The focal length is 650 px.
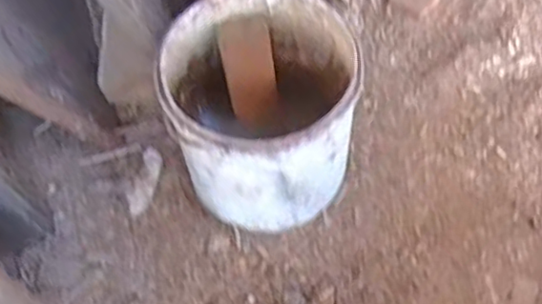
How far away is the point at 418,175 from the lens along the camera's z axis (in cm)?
71.0

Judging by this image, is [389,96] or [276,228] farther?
[389,96]

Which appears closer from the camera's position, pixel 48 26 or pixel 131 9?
pixel 131 9

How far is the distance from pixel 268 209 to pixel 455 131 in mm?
250

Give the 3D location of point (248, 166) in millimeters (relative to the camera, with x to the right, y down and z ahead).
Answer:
(-19, 12, 557)

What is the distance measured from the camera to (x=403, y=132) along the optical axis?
2.430ft

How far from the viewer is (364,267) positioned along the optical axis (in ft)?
2.178

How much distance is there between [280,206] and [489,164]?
0.248 m

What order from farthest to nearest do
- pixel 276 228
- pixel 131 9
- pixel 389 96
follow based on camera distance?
pixel 389 96 → pixel 276 228 → pixel 131 9

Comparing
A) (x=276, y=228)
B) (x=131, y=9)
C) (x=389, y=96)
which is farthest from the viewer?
(x=389, y=96)

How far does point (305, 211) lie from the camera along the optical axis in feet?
2.177

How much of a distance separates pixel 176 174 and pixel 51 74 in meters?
0.166

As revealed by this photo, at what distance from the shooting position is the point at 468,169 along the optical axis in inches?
27.85

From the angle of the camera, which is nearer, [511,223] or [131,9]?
[131,9]

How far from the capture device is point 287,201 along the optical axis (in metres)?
0.628

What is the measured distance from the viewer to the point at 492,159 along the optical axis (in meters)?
0.711

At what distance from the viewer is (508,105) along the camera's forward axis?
74.4 cm

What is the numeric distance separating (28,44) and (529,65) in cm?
56.3

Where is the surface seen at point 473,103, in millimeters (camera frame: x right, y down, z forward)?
(237, -57, 754)

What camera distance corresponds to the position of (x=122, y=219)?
28.13 inches

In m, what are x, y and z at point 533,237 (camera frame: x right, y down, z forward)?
(0.276, 0.090, 0.667)

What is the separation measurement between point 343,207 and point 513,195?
184mm

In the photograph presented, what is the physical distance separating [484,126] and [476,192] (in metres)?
0.087
